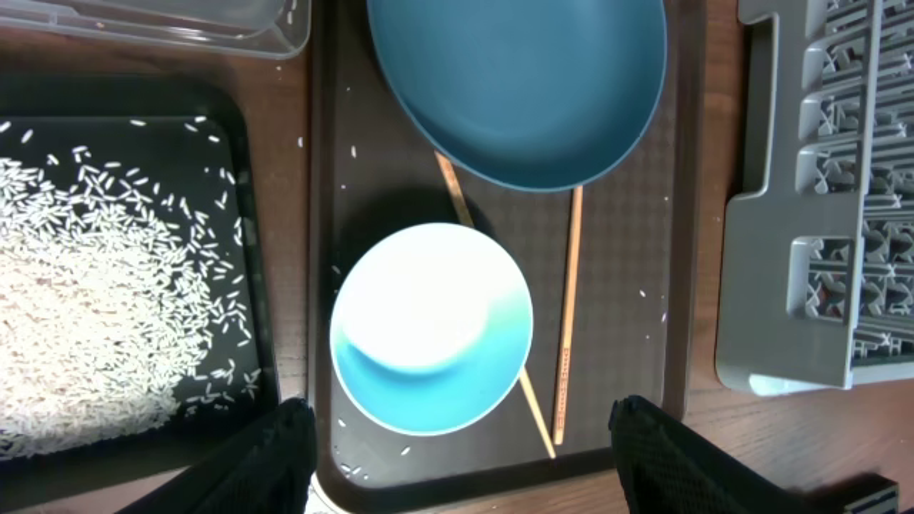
Is the fingertip distance to the black tray at column 487, row 459 shorter than 50 cm? True or false? Answer: True.
